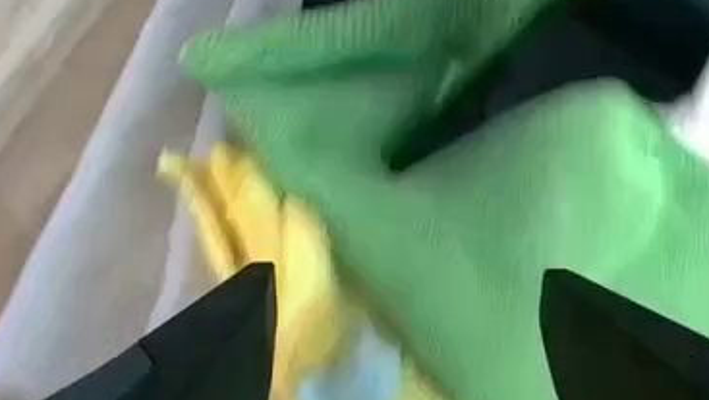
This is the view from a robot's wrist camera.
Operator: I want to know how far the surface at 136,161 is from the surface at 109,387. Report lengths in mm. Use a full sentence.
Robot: In the real scene, the surface at 136,161 and the surface at 109,387 are separated by 110 mm, point to point.
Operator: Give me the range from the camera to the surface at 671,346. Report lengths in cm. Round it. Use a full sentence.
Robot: The camera sees the surface at 671,346 at a depth of 7 cm.
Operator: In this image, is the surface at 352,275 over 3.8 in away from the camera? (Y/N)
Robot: Y
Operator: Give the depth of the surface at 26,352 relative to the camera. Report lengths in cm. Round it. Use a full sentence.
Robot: The camera sees the surface at 26,352 at a depth of 15 cm.
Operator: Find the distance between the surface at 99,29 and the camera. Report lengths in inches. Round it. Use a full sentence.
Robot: Seen from the camera, the surface at 99,29 lies at a depth of 6 in.
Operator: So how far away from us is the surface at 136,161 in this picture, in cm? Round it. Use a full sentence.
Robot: The camera is separated from the surface at 136,161 by 16 cm.
